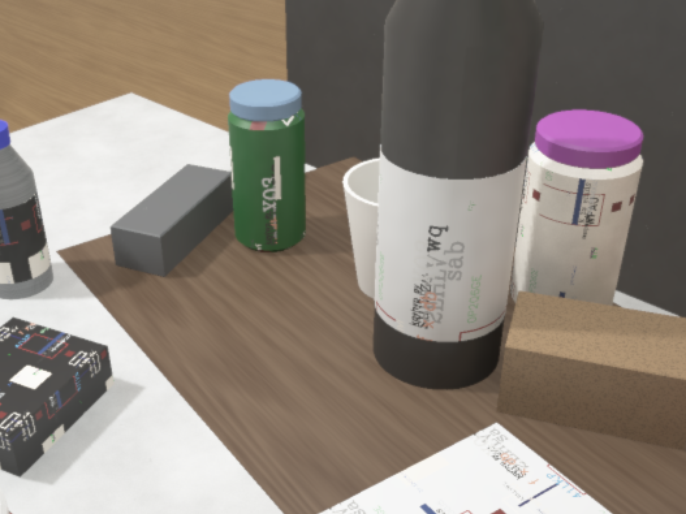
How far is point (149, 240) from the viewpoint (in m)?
0.685

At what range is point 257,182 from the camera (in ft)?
2.281

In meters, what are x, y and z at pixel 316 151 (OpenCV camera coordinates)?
(-0.038, -0.154, 1.284)

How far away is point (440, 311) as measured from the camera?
1.818 feet

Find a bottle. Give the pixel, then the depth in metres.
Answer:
(5, 214), 0.633 metres

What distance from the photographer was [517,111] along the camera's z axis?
49.7cm

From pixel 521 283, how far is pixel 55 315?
13.79 inches

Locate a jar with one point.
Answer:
(577,206)

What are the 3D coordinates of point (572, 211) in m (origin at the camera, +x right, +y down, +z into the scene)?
(0.152, -0.030, 0.599)

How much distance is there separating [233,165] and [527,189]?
0.233 m

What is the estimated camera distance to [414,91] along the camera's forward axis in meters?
0.490

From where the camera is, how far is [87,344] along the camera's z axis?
0.568m

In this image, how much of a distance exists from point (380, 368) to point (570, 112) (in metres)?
0.223

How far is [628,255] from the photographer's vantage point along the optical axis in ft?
3.280

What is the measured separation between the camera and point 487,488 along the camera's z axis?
0.483 m

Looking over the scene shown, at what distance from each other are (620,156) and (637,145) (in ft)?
0.051
